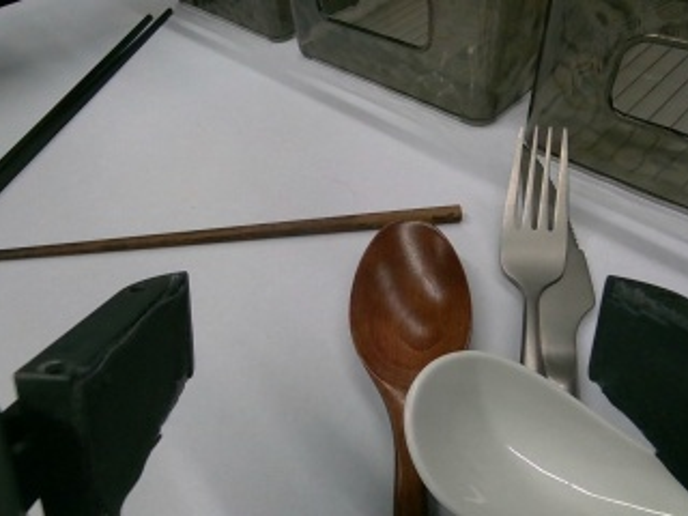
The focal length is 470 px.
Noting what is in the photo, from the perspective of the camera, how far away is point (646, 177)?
0.610 feet

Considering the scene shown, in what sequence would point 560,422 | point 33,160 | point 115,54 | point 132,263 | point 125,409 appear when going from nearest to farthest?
point 125,409
point 560,422
point 132,263
point 33,160
point 115,54

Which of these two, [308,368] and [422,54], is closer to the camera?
[308,368]

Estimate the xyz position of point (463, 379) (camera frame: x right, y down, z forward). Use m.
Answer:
(0.031, 0.031, 0.120)

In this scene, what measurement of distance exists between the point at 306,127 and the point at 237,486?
18.1 centimetres

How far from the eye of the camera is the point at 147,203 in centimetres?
23.0

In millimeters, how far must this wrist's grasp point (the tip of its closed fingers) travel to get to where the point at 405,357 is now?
43

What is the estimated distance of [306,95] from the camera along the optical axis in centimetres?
27.5

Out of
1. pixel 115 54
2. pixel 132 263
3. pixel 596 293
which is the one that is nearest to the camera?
pixel 596 293

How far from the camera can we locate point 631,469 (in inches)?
4.31

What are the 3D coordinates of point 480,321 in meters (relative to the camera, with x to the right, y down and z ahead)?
(0.048, 0.022, 0.163)

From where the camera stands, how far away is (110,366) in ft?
0.207

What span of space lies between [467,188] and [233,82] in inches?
6.89

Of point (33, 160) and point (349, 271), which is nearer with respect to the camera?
point (349, 271)

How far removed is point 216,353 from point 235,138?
0.441 ft

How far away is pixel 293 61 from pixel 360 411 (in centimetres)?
24.0

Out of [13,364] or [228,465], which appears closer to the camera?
[228,465]

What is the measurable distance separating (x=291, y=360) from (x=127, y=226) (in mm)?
114

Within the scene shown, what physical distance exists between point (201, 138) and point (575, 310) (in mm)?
208

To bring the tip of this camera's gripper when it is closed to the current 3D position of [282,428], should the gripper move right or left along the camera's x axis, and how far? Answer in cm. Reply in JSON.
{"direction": "left", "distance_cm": 2.8}

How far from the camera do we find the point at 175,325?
0.079 metres

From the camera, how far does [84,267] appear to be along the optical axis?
0.678ft

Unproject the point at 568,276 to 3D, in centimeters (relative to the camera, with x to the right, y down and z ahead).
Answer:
(8.0, 0.7, 16.7)

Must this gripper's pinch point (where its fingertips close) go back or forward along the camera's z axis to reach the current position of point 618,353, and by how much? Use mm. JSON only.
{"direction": "back", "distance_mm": 31}

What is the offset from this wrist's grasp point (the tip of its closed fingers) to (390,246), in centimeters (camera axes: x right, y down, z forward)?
(0.8, -1.3, 5.4)

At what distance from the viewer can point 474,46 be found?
8.23 inches

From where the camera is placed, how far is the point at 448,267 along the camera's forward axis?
161 millimetres
